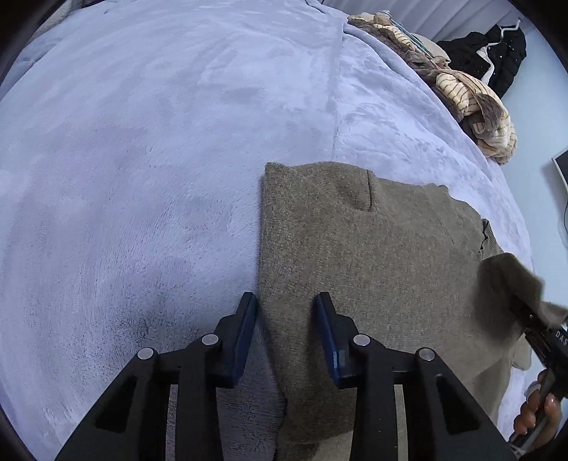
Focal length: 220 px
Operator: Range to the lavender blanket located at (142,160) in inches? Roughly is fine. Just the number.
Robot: 4
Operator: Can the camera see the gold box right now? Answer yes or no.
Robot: No
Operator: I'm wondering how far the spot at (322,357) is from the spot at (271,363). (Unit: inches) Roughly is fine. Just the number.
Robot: 1
